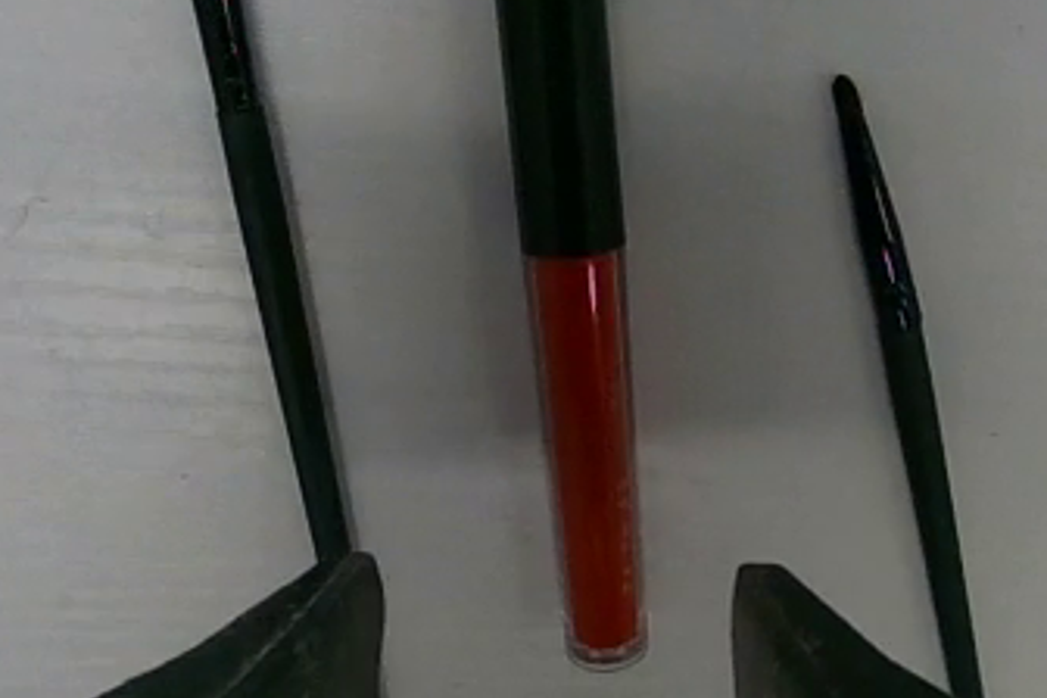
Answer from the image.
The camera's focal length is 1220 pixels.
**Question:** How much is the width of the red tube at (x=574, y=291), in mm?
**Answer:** I'd say 12 mm.

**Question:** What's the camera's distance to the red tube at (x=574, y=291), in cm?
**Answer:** I'd say 15.6 cm.

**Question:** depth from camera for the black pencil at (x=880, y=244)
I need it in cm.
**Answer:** 16.5 cm.

